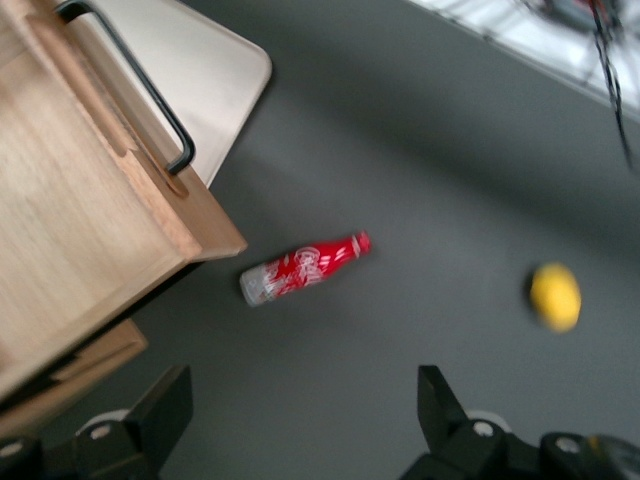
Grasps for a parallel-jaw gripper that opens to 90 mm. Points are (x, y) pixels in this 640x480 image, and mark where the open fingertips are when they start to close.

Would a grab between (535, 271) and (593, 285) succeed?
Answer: No

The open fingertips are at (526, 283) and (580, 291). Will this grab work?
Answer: Yes

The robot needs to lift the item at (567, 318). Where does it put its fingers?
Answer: [[549, 327], [567, 271]]

